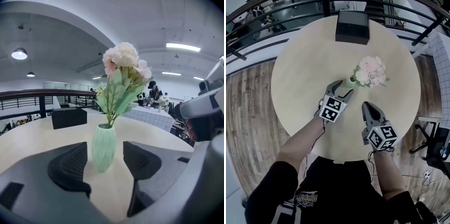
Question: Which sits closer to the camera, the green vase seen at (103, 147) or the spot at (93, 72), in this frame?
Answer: Going with the green vase seen at (103, 147).

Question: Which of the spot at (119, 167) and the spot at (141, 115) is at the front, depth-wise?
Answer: The spot at (119, 167) is nearer.

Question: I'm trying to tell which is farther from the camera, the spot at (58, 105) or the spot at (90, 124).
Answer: The spot at (58, 105) is farther.

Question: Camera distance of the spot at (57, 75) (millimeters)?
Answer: Somewhere near 3554 mm.

